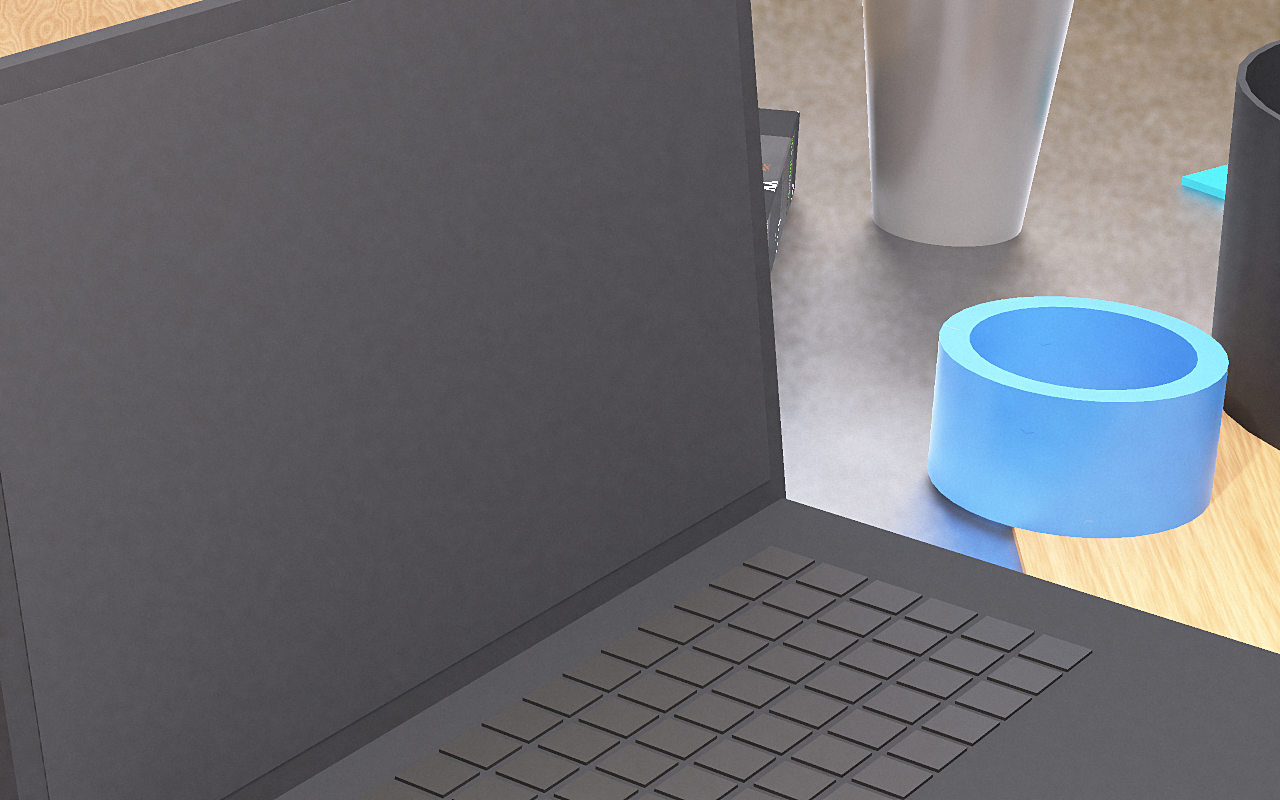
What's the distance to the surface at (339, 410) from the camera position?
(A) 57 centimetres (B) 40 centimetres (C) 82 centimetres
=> C
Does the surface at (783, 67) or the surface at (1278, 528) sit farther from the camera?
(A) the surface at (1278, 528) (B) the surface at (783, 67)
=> B
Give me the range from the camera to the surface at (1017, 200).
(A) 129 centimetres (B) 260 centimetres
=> A
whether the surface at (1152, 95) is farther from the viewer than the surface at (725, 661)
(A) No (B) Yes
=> B
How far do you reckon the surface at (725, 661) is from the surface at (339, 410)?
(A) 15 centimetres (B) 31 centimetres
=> A
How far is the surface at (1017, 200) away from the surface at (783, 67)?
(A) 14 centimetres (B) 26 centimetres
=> B
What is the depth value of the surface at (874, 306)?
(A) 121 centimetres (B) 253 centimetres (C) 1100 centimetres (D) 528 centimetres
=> A
